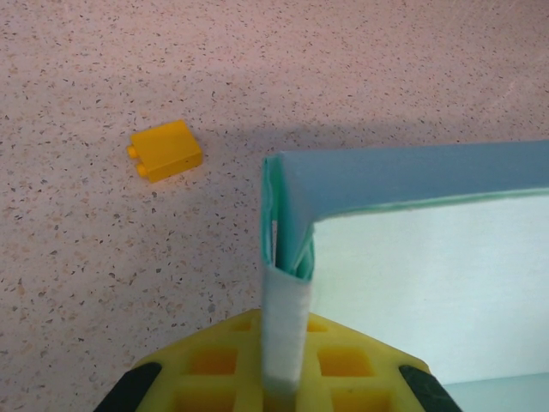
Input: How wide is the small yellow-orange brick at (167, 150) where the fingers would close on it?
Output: 41 mm
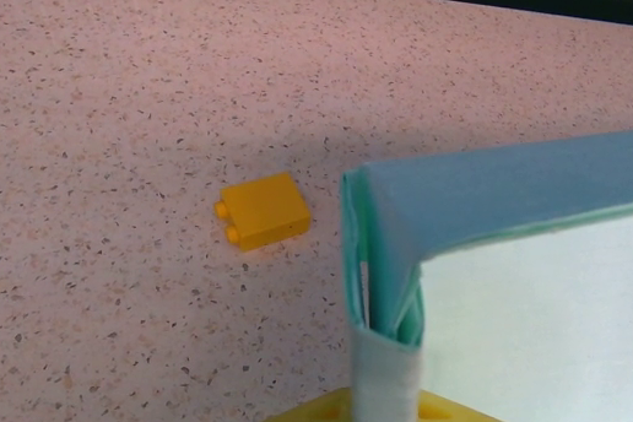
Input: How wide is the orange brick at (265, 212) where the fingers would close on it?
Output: 43 mm
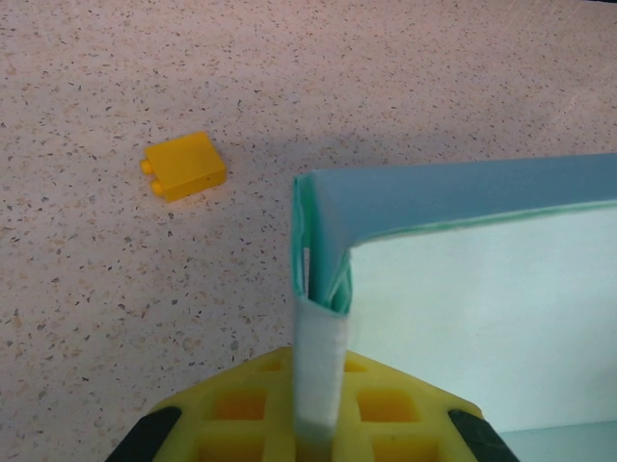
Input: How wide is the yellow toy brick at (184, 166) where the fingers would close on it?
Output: 41 mm
